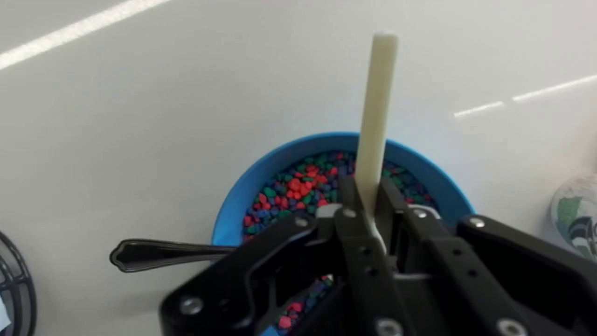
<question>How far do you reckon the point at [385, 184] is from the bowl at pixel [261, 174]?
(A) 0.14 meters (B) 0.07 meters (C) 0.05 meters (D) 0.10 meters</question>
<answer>D</answer>
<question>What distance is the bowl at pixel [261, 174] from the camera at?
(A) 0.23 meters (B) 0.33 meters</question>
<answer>A</answer>
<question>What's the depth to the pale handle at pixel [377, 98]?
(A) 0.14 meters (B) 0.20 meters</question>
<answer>A</answer>
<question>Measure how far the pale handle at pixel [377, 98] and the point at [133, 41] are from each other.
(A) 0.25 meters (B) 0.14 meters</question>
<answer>A</answer>
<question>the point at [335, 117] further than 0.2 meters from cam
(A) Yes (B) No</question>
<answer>A</answer>
